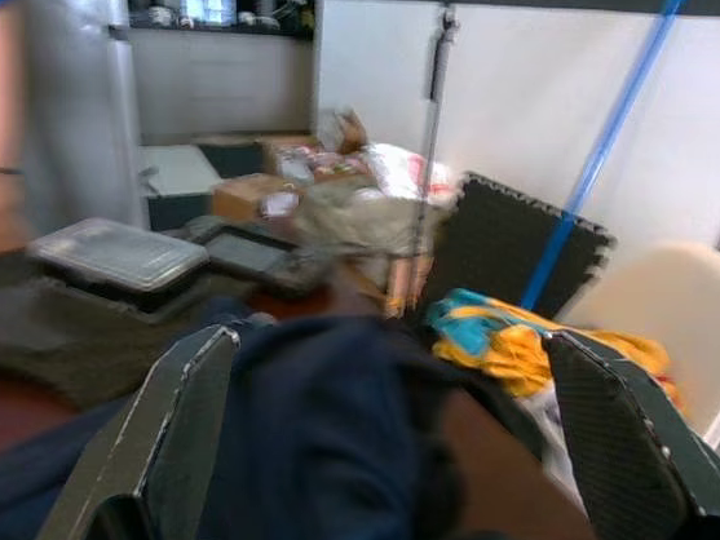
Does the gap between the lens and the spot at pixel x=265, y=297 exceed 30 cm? yes
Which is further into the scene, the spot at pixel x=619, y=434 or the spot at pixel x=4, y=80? The spot at pixel x=4, y=80, I'd say.
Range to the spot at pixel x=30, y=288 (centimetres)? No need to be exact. About 51 cm from the camera.
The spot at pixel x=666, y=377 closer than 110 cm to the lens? yes
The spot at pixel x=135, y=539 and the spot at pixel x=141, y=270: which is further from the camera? That's the spot at pixel x=141, y=270.
